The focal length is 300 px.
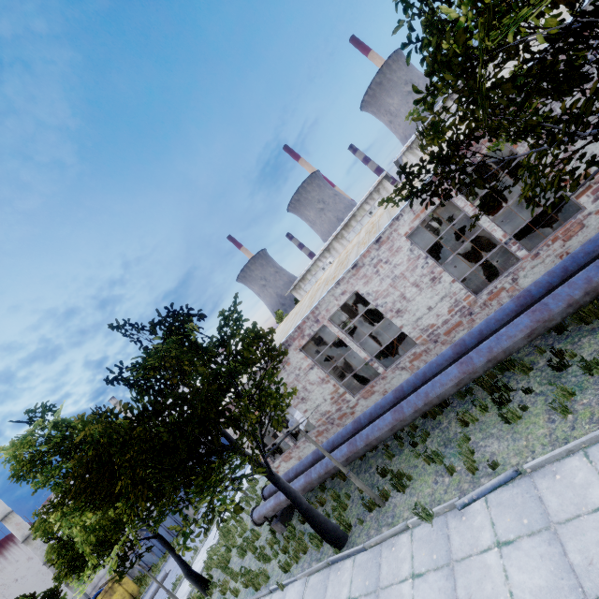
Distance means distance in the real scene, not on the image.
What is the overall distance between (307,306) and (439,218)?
28451 mm

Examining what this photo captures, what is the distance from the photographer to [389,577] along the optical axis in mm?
6539

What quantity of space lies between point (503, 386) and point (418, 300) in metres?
3.92

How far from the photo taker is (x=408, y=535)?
693 centimetres

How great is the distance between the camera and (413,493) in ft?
25.4

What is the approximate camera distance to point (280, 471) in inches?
616

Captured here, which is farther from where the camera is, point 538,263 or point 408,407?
point 538,263

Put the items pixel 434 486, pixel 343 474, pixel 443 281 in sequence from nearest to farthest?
1. pixel 434 486
2. pixel 443 281
3. pixel 343 474

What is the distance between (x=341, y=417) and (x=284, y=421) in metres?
6.36

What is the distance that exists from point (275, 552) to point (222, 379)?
51.9 metres

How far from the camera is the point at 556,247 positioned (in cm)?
897

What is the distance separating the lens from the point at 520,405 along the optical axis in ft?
22.9

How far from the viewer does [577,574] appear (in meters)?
4.16

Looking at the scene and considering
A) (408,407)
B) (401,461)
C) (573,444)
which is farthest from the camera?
(401,461)

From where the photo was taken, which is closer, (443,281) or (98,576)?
(443,281)

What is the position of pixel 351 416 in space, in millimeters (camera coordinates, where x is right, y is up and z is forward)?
(2284, -5125, 13172)

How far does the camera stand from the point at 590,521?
445 cm

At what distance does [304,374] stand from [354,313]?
9.07 meters

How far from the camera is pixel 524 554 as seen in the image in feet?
15.8

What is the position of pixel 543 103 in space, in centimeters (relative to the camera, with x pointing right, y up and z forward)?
(511, 411, 627)

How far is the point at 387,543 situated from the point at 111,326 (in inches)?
335

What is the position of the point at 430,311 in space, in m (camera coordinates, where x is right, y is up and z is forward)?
(4.67, -0.42, 10.70)

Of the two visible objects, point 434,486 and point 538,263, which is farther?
point 538,263
